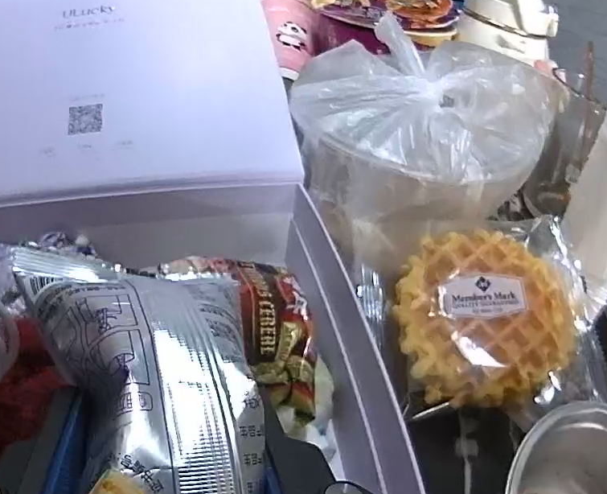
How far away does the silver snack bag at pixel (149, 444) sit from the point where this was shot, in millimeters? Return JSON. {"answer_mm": 83}
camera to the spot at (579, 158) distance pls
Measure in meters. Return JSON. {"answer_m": 0.345}
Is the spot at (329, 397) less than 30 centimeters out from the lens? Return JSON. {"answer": true}
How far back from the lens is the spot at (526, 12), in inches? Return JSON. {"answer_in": 13.7}
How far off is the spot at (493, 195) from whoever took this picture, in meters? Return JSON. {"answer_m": 0.239}
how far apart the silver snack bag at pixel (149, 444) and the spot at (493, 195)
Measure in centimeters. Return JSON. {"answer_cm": 21.0}
